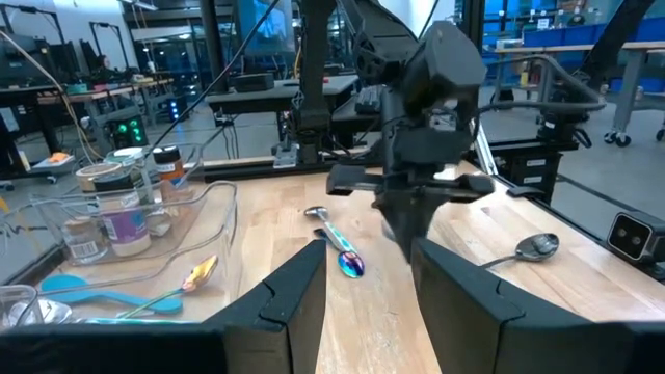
The point at column 70, row 278 lies at roughly 16.4 inches from the camera.
The point at column 217, row 286 is at a depth of 15.8 inches.
Of the point at column 88, row 156 and the point at column 192, row 29, the one nearer the lens is the point at column 88, row 156.
